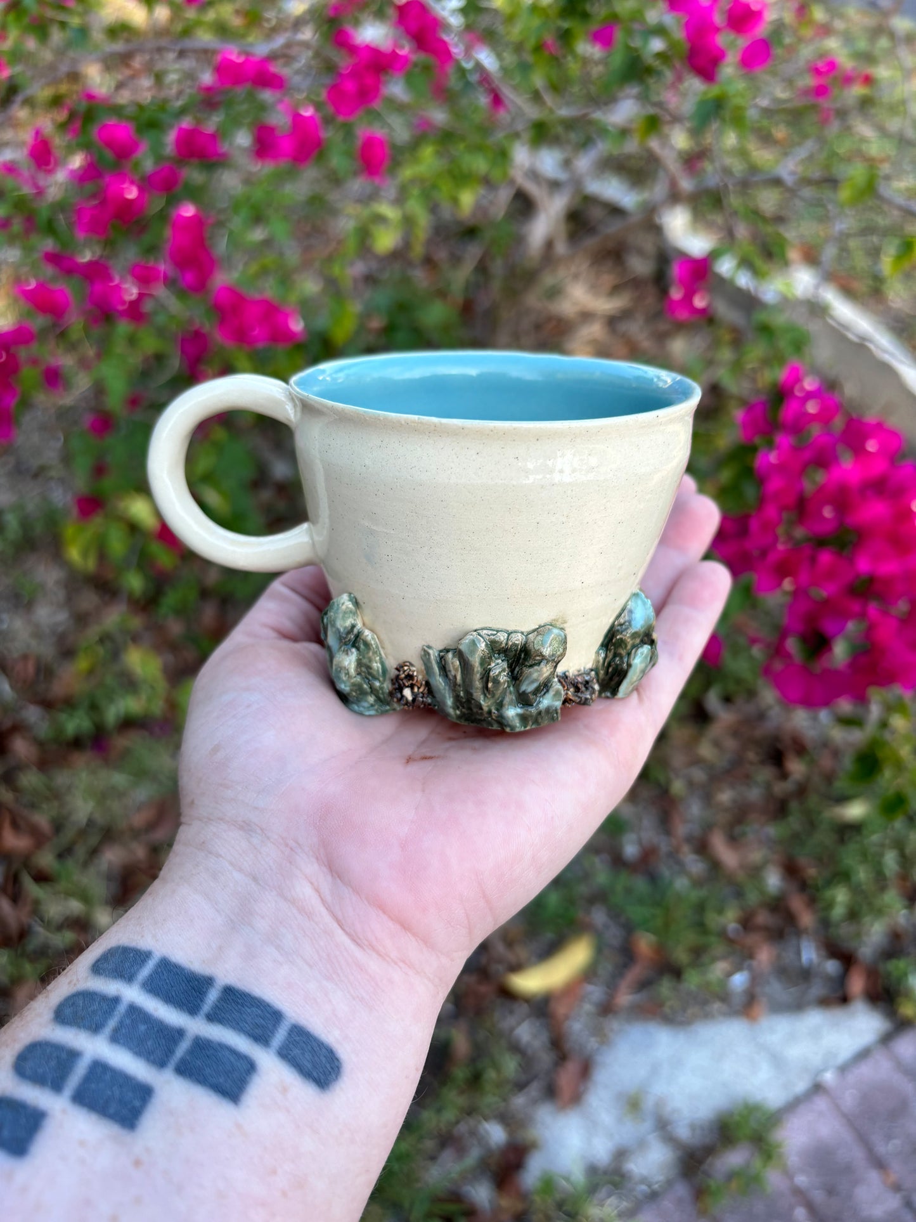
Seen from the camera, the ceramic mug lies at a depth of 272 mm.
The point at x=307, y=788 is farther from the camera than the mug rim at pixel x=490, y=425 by 42 mm.
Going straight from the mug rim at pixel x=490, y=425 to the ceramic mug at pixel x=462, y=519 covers 24 mm.
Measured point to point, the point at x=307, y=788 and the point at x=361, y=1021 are 57 mm apart.
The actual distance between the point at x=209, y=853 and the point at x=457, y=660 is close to 77 mm.
